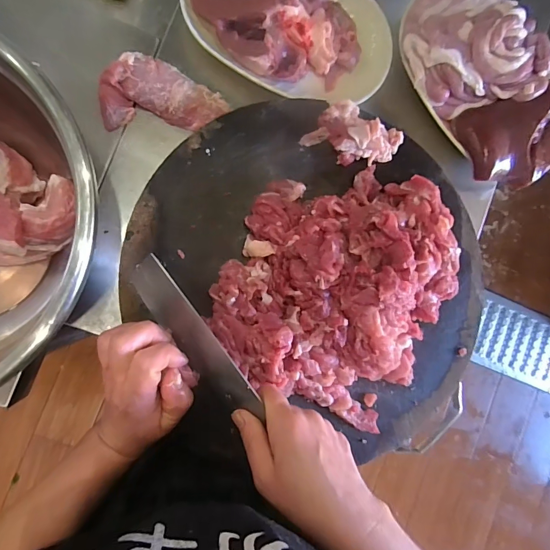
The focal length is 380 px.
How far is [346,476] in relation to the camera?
0.272 metres

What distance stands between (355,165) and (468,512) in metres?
1.389

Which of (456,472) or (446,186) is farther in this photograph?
(456,472)

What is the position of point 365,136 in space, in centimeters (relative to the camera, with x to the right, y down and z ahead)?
(8.2, -12.6, 35.1)

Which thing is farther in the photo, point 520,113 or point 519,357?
point 519,357

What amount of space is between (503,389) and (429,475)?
375 mm

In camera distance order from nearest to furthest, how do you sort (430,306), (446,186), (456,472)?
(430,306), (446,186), (456,472)

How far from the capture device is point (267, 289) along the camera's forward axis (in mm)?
332

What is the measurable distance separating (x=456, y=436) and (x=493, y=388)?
0.654ft

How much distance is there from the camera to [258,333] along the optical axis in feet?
1.055

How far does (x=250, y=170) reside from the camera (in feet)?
1.158

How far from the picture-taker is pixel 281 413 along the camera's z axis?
0.285 metres

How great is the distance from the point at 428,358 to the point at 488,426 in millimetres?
1171

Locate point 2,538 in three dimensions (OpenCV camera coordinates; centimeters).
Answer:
(-19.7, 19.0, 25.8)

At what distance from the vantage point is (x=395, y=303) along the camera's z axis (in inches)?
12.61

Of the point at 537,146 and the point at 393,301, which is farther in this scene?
the point at 537,146

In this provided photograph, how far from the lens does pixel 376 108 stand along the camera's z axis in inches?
18.00

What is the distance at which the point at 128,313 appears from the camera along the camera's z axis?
0.324 m

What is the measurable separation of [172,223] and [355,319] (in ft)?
0.594

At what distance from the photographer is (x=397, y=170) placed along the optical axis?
1.239 feet

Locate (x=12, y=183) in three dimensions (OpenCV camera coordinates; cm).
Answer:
(-22.4, -7.8, 30.4)

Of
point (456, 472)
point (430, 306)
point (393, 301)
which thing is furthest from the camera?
point (456, 472)

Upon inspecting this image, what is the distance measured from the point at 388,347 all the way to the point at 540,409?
54.06 inches
